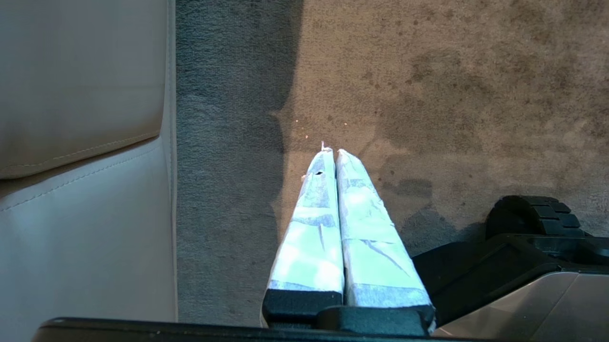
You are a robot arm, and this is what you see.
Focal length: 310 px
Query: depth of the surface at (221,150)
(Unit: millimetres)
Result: approx. 520mm
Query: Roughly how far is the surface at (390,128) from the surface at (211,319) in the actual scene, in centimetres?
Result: approx. 50.7cm
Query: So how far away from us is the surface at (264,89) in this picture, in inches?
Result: approx. 19.3in
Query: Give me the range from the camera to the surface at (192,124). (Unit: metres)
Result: approx. 0.509m
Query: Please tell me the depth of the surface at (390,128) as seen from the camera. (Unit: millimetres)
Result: approx. 501mm
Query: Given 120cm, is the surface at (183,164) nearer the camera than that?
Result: yes
